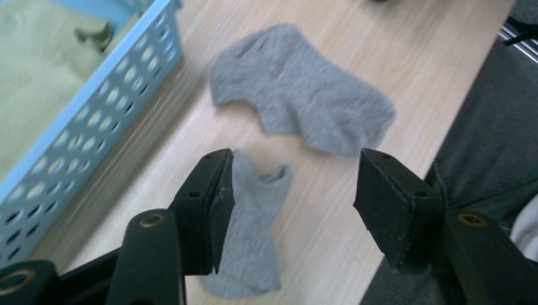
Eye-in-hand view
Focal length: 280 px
<question>Not the length, the width: how wide is the grey sock at 272,73? [centimetres]</question>
<answer>7.3 cm</answer>
<question>Of the grey sock at 272,73 and the blue basket at 42,183, which one is farther from the camera?</question>
<answer>the grey sock</answer>
<question>The length of the grey sock at 272,73 is what? [centimetres]</question>
<answer>14.7 cm</answer>
